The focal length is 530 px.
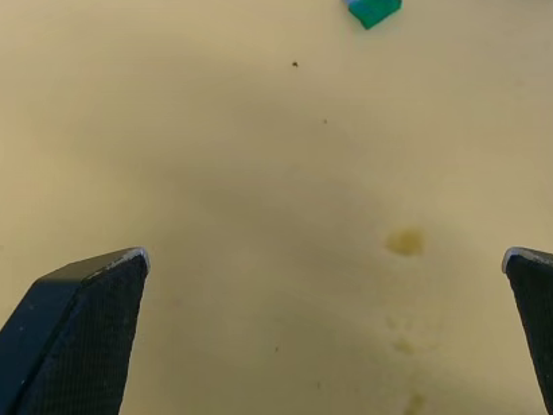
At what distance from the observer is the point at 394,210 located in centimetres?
16.8

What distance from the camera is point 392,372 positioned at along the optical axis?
5.68 inches

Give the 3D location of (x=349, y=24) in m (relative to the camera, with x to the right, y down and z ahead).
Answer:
(0.027, -0.069, 0.202)

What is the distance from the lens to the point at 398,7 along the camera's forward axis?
0.207 metres

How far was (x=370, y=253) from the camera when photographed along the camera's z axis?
0.161m

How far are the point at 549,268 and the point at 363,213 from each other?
8.3 cm

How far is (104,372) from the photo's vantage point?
78 millimetres

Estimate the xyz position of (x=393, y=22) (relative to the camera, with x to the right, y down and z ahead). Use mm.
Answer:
(45, -70, 203)

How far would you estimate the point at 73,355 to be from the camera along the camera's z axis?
0.220ft

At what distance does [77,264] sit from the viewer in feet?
0.303

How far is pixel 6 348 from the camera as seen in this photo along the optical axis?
62mm

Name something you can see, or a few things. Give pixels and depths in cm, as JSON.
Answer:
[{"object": "green fuse", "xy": [376, 7], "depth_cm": 20.6}]

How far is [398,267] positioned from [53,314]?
0.113 meters

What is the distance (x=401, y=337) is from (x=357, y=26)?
0.386ft
